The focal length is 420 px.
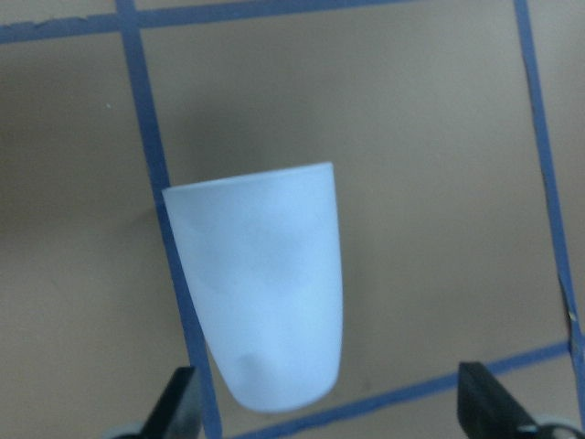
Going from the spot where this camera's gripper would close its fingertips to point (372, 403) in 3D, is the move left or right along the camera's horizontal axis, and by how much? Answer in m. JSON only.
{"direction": "right", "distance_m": 0.035}

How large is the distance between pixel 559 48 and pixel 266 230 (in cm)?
24.4

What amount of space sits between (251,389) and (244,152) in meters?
0.125

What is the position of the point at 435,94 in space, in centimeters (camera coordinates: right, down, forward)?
(8.7, -7.8, 26.1)

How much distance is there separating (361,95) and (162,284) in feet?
0.518

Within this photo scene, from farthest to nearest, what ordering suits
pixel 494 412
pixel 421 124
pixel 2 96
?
pixel 421 124, pixel 2 96, pixel 494 412

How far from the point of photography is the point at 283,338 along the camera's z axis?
18.2 centimetres

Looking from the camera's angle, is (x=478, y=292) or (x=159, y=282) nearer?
(x=159, y=282)

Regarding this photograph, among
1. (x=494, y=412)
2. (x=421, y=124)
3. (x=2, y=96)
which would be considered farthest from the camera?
(x=421, y=124)

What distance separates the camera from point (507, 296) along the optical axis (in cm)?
27.2

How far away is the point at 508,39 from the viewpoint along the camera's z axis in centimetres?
27.0

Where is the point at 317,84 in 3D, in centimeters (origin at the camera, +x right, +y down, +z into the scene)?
(1.4, -7.9, 24.7)

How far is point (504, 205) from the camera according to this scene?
27.1 cm

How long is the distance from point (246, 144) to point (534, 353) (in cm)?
22.7

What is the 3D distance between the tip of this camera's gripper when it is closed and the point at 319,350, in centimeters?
3.0

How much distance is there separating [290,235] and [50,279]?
5.34 inches

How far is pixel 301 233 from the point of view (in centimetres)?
17.9

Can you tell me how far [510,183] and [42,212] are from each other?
275 millimetres

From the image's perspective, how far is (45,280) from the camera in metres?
0.221

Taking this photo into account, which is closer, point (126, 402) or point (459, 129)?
point (126, 402)

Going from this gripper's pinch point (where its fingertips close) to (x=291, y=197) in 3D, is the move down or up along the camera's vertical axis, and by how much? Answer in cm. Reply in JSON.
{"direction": "up", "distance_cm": 6.8}

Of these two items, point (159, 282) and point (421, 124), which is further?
point (421, 124)

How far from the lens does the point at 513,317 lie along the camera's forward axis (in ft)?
0.894

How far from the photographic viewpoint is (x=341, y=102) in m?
0.250

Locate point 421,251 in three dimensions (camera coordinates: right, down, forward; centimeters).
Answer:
(7.8, 1.9, 26.0)

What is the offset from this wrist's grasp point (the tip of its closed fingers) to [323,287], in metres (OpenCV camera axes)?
(0.001, -0.028, 0.028)

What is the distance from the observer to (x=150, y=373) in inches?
9.10
